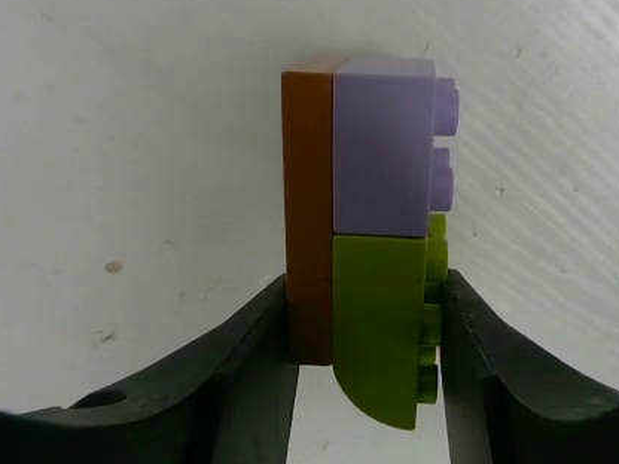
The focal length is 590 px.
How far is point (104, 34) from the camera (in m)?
0.171
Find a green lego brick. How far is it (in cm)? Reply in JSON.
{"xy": [386, 333], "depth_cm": 12.6}
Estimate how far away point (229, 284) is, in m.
0.190
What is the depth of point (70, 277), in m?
0.196
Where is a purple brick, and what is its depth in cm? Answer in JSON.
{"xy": [393, 177], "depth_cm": 11.5}
